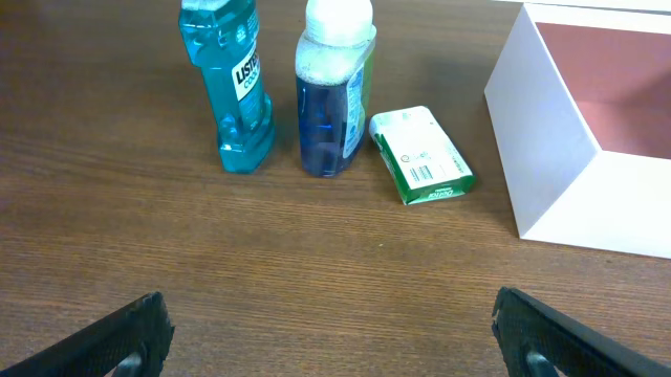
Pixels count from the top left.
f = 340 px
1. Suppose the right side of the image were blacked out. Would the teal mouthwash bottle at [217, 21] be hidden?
no
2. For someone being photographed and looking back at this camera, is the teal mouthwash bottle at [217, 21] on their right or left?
right
